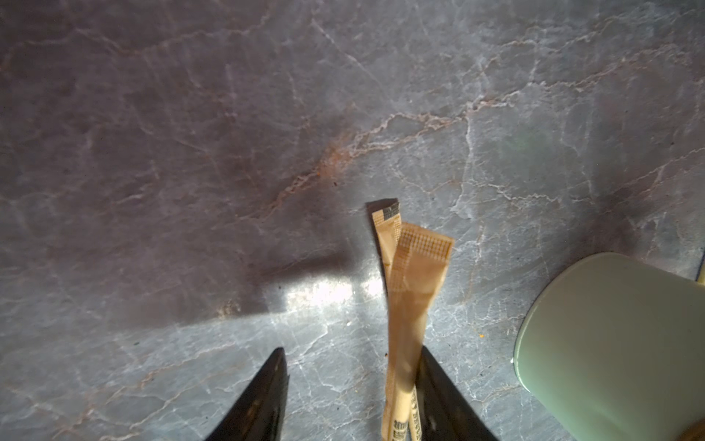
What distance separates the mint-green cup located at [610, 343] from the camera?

The distance between the lens and the mint-green cup located at [610, 343] is 11.8 cm.

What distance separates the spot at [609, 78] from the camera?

The distance between the lens and the spot at [609, 78] is 12.0 cm.

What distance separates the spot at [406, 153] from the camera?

The distance between the lens and the spot at [406, 153] is 10.6 cm.

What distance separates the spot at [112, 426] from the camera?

The distance between the lens and the spot at [112, 426] is 10.7 cm.

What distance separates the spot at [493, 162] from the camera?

The distance between the lens and the spot at [493, 162] is 11.7 cm.

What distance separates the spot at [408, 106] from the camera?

The distance between the lens and the spot at [408, 106] is 10.1 cm.

